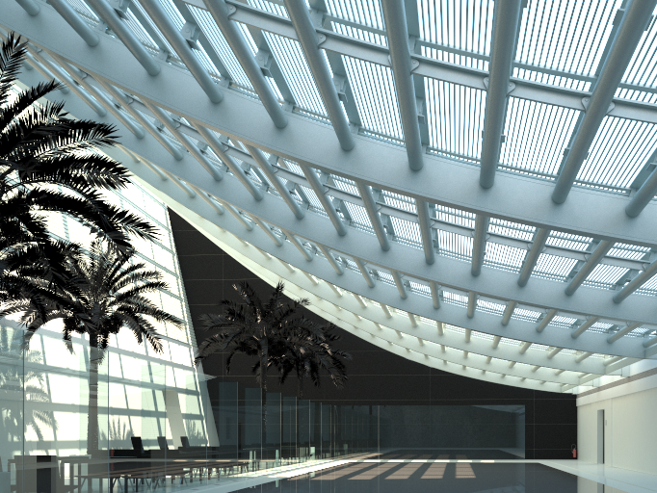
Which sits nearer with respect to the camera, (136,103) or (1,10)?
(1,10)

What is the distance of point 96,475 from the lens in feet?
45.0

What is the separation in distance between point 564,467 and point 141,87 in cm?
2370

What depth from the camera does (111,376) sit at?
14633 mm

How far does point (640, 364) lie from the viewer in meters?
26.3

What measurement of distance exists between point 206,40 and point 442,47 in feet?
11.9

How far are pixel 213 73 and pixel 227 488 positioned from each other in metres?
10.1

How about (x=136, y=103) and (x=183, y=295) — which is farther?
(x=183, y=295)

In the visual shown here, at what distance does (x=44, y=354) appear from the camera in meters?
12.4

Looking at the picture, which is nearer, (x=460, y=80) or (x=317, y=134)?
(x=460, y=80)

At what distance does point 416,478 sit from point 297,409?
8.54 m

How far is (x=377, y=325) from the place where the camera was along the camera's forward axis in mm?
34390

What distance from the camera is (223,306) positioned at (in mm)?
43687

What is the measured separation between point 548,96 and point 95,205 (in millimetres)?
6641

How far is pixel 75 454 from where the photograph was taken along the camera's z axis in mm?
13035

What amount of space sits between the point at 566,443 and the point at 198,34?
111ft

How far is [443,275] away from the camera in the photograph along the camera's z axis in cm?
1730

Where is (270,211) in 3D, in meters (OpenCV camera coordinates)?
(-1.20, -0.68, 18.14)

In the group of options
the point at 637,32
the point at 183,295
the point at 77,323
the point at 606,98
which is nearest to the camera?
the point at 637,32

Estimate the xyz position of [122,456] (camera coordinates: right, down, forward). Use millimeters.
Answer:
(-3690, 3712, 14813)

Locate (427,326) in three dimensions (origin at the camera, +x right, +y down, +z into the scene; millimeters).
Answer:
(3427, 2747, 29250)

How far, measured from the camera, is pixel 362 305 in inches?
1150

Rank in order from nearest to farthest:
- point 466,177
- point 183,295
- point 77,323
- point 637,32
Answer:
1. point 637,32
2. point 466,177
3. point 77,323
4. point 183,295
